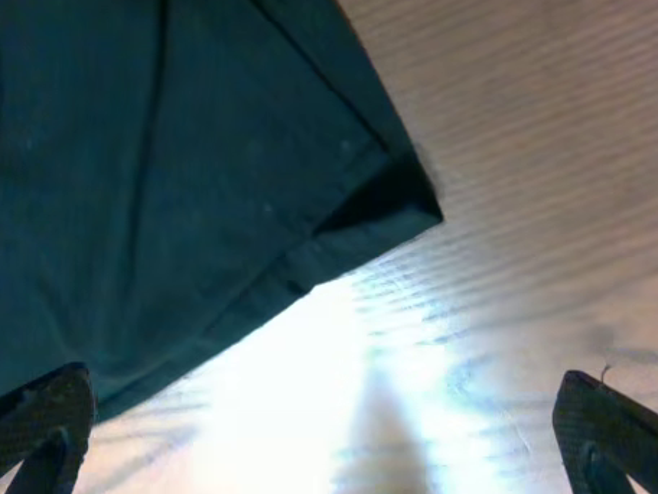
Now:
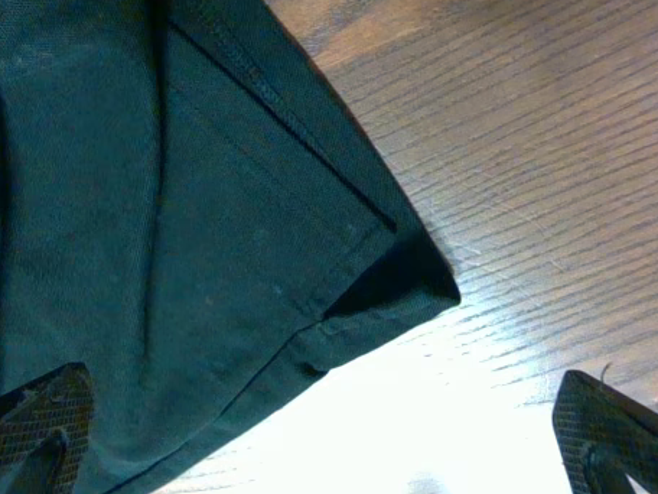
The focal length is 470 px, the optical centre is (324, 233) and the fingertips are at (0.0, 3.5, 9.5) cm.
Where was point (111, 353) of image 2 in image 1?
[96, 265]
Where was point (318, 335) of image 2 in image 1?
[306, 253]
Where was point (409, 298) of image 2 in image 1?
[399, 213]
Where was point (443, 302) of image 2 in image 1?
[428, 220]
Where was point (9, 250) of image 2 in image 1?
out of view
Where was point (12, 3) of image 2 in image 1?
out of view
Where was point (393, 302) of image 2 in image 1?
[382, 217]
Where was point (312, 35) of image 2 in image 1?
out of view
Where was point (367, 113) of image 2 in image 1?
[369, 31]
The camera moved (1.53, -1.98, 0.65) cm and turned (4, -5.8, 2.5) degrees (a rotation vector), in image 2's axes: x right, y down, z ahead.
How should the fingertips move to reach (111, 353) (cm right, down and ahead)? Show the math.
Match in image 1: (96, 265)
Lens distortion: small
With the camera's turn undone = (96, 265) rotated by (-4, 5.8, -2.5) degrees = (153, 305)
Disparity in y = 305 - 353 = -48 px
Pixels from centre = 305 - 233 = 72 px
Depth = (focal length · move down - pixels from centre · move ahead) / disparity = (470 · (-1.98) - 72 · 0.65) / (-48) = (-930.6 - 46.8) / (-48) = -977.4 / (-48) = 20.4 cm
Right of the camera = (x - centre x) · depth / focal length = (111 - 324) · 20.4 / 470 = -9.2 cm
Down from the camera = (y - centre y) · depth / focal length = (353 - 233) · 20.4 / 470 = 5.2 cm
From the fingertips = (right, down, depth) - fingertips = (-9.2, 5.2, 20.4) - (0.0, 3.5, 9.5) = (-9.2, 1.7, 10.9) cm
Between the fingers? no
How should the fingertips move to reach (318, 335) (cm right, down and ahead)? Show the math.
Match in image 1: (306, 253)
Lens distortion: small
With the camera's turn undone = (306, 253) rotated by (-4, 5.8, -2.5) degrees = (355, 286)
Disparity in y = 286 - 335 = -49 px
Pixels from centre = 286 - 233 = 53 px
Depth = (focal length · move down - pixels from centre · move ahead) / disparity = (470 · (-1.98) - 53 · 0.65) / (-49) = (-930.6 - 34.45) / (-49) = -965.05 / (-49) = 19.7 cm
Right of the camera = (x - centre x) · depth / focal length = (318 - 324) · 19.7 / 470 = -0.3 cm
Down from the camera = (y - centre y) · depth / focal length = (335 - 233) · 19.7 / 470 = 4.3 cm
From the fingertips = (right, down, depth) - fingertips = (-0.3, 4.3, 19.7) - (0.0, 3.5, 9.5) = (-0.3, 0.8, 10.2) cm
Between the fingers? no
